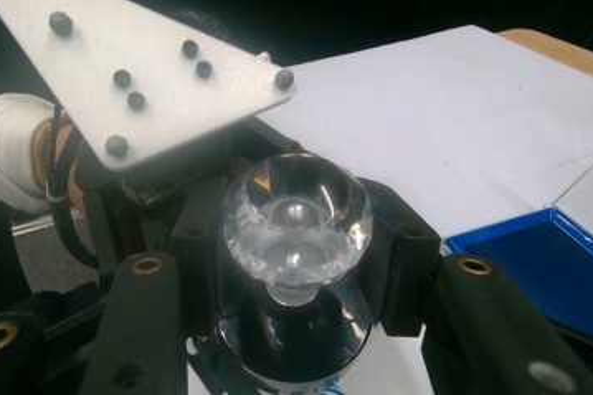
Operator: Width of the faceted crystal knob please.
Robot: 3.1 centimeters
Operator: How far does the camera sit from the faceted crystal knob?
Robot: 7.4 centimeters
